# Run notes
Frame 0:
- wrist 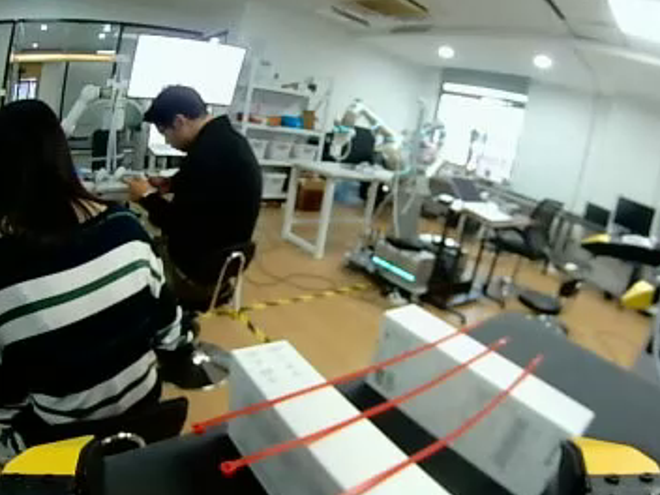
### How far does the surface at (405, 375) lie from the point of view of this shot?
0.45m

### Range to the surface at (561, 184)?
4.18m

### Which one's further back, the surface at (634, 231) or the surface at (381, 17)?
the surface at (381, 17)

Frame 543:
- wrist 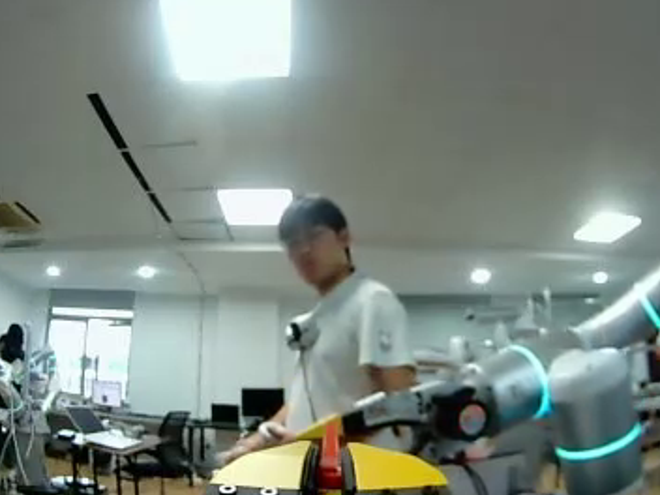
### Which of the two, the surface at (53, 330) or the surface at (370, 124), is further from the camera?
the surface at (53, 330)

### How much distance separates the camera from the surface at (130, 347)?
4.36m

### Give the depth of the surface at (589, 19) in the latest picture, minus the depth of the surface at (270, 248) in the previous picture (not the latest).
-1.96m

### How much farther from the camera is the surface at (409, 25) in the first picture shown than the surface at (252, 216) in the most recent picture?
0.77m

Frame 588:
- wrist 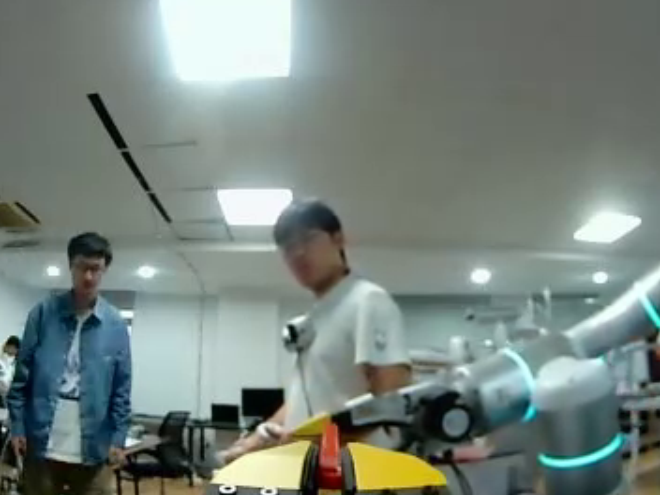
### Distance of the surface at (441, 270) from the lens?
4.42m

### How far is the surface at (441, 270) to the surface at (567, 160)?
2.13m

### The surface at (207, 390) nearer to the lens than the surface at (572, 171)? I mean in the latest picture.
no

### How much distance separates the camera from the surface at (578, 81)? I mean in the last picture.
1.85m

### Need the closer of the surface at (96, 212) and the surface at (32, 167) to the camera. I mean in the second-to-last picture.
the surface at (32, 167)

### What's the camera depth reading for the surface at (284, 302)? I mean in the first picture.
2.44m

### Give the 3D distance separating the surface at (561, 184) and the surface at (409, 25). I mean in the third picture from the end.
2.63m

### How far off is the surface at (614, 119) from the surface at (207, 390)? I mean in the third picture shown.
4.76m

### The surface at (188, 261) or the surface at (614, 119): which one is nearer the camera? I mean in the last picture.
the surface at (614, 119)

